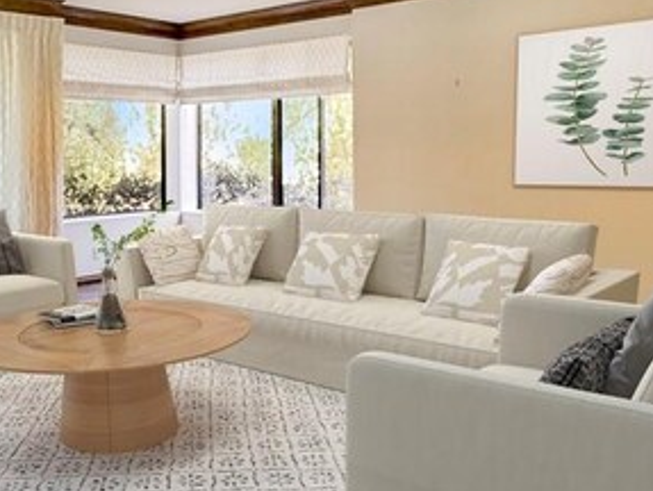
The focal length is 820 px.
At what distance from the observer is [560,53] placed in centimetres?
543

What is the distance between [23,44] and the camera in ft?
21.2

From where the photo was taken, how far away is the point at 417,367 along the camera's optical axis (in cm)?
205

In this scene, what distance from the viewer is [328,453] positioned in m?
3.29

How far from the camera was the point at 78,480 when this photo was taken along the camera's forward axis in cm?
298

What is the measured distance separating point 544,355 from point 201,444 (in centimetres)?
143

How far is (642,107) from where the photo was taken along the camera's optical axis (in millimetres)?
5122

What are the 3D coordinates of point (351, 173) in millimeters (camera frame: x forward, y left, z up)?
(6868, -190, 566)

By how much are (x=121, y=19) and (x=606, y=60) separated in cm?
418

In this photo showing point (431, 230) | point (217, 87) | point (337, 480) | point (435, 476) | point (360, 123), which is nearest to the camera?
point (435, 476)

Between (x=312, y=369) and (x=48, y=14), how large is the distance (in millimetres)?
4091

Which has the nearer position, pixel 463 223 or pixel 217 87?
pixel 463 223

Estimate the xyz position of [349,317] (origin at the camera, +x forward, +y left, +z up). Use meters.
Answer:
(4.12, -0.11, -0.37)

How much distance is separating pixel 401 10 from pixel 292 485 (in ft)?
13.7

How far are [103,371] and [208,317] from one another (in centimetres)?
95

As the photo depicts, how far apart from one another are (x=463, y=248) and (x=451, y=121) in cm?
202

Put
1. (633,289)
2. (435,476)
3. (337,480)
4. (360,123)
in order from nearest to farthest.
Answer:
(435,476) < (337,480) < (633,289) < (360,123)

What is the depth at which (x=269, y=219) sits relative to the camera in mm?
5134

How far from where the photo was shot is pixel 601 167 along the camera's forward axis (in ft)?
17.4

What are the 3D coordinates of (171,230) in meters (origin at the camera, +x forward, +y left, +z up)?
(5.20, 0.99, 0.09)

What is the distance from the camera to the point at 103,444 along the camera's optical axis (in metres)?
3.26

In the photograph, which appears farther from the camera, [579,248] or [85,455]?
[579,248]

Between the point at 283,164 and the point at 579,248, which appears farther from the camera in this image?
the point at 283,164
